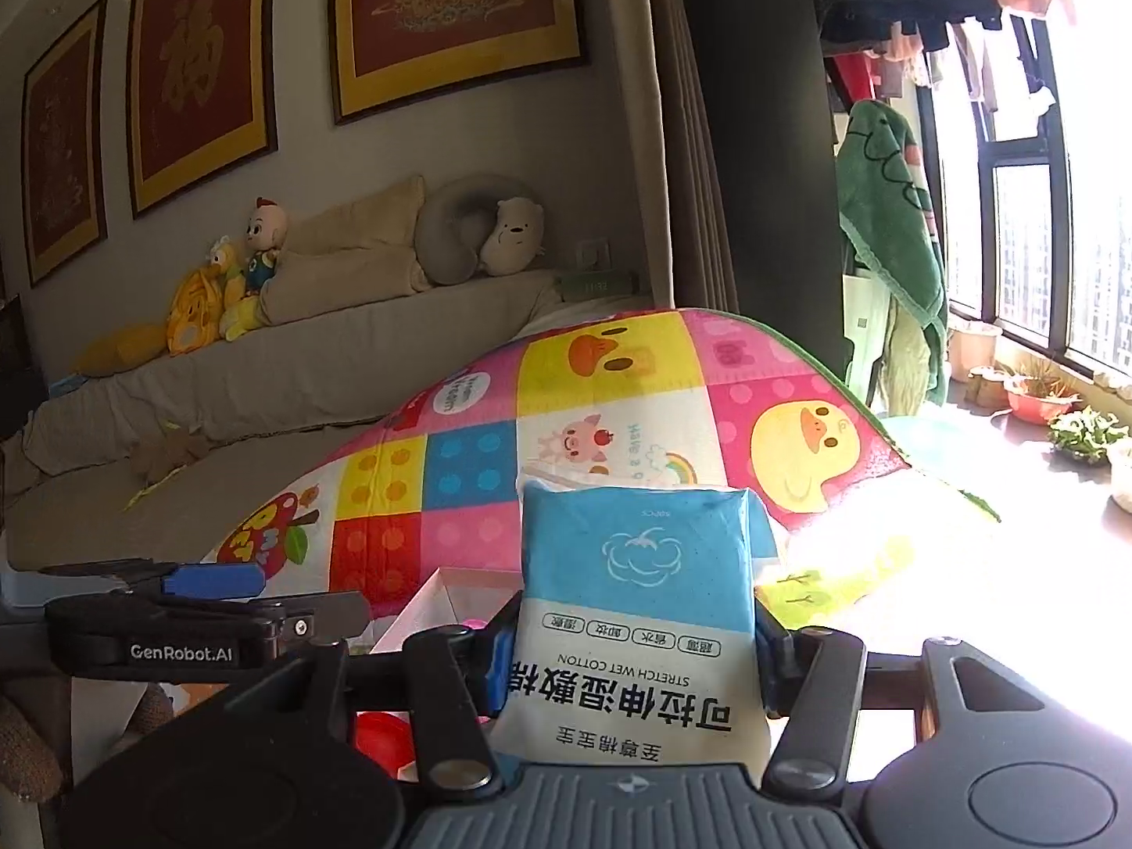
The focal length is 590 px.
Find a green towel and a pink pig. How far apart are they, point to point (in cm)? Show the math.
Green towel: pixel (883, 194), depth: about 124.4 cm
Pink pig: pixel (579, 441), depth: about 58.3 cm
Gap across the image: about 93.7 cm
Depth gap = 124.4 - 58.3 = 66.1 cm
Distance = sqrt(gap across the image^2 + depth gap^2) = sqrt(93.7^2 + 66.1^2) = 114.7 cm
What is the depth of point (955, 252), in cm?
288.0
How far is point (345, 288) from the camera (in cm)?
123.3
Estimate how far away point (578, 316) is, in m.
0.960
